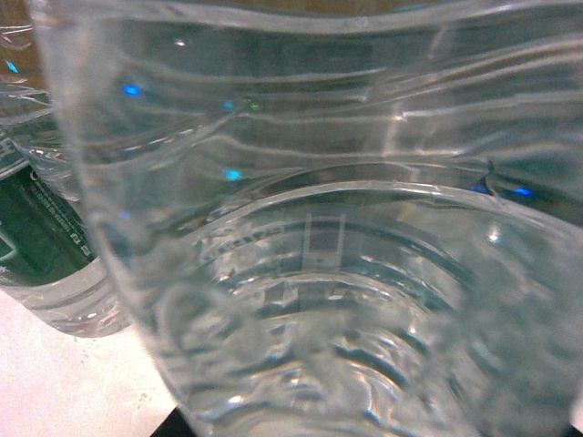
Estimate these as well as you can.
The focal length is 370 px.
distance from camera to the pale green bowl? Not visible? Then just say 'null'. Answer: null
Does this frame include the green-labelled bottle? Reply YES or NO. Answer: YES.
